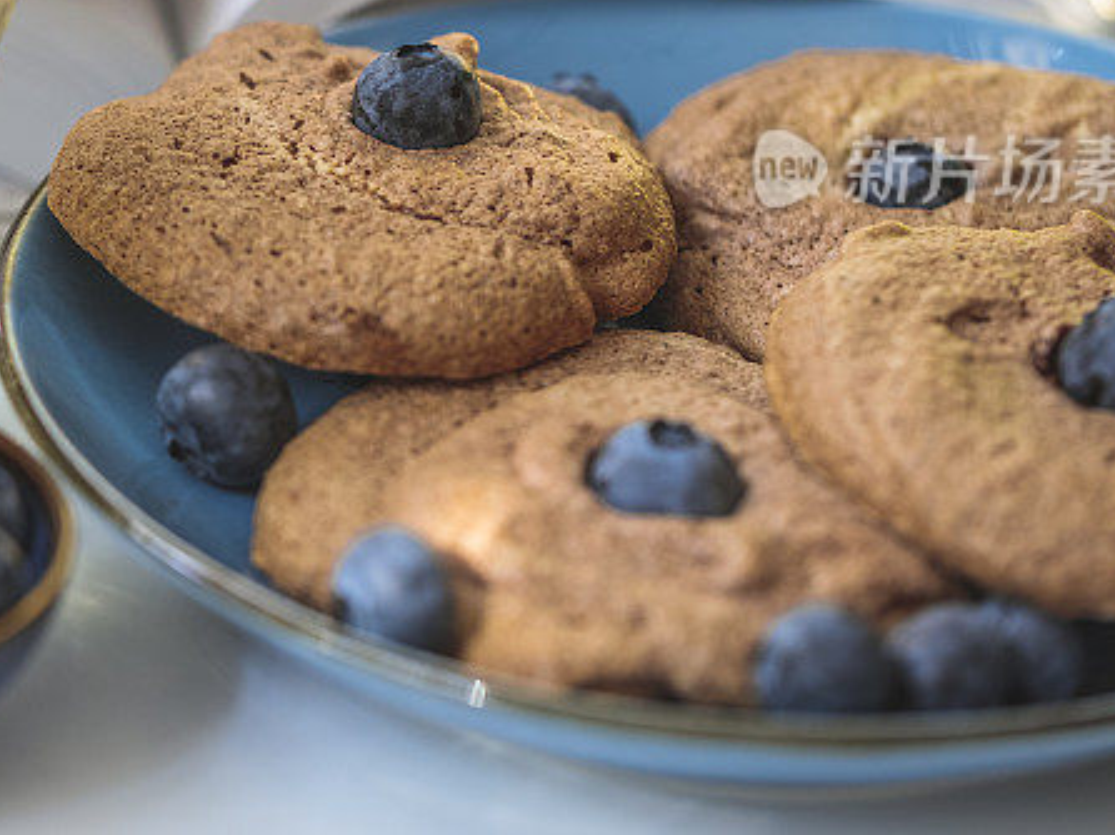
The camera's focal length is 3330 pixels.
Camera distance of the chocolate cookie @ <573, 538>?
Around 403 mm.
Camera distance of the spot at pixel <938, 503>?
Around 403 mm.
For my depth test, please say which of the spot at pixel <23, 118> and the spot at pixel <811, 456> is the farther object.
The spot at pixel <23, 118>.
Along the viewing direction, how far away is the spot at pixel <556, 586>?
Around 398 mm.
